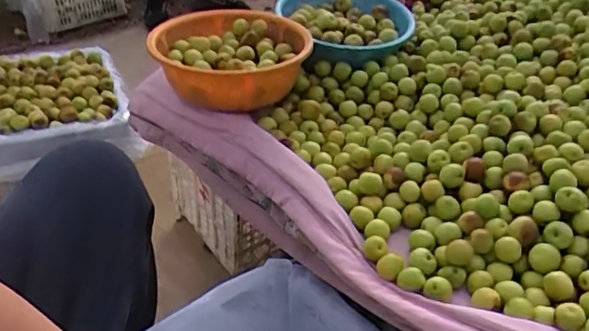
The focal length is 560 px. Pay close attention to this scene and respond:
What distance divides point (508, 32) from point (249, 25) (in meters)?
0.475

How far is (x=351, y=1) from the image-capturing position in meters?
1.063

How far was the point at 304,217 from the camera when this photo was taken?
0.760 m

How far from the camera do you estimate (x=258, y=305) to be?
855 mm

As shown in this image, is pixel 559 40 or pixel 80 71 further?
pixel 80 71

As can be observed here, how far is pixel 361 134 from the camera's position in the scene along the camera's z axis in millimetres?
907

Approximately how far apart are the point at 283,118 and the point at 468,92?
0.309m

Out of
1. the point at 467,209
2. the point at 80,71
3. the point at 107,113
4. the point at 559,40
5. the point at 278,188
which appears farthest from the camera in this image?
the point at 80,71

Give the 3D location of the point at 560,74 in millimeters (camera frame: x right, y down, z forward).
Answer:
(436, -149, 900)

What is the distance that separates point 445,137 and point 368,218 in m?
0.195

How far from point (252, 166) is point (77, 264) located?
311 mm

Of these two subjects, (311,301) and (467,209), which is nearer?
(467,209)

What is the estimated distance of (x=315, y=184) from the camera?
2.593 feet

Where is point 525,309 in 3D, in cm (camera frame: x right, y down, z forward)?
(25.5, 16.0, 60.8)

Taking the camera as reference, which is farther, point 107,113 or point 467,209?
point 107,113

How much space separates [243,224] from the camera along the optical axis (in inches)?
42.69

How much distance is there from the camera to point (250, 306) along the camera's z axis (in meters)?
0.844

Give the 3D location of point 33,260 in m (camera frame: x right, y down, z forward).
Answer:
(-0.274, 0.100, 0.603)

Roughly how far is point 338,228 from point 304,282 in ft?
0.460

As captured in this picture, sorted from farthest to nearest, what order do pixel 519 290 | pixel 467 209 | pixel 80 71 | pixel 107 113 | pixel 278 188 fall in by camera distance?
pixel 80 71 → pixel 107 113 → pixel 278 188 → pixel 467 209 → pixel 519 290

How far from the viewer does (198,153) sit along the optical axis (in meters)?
0.956

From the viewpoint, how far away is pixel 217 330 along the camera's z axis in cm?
80.7

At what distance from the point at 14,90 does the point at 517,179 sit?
44.35 inches
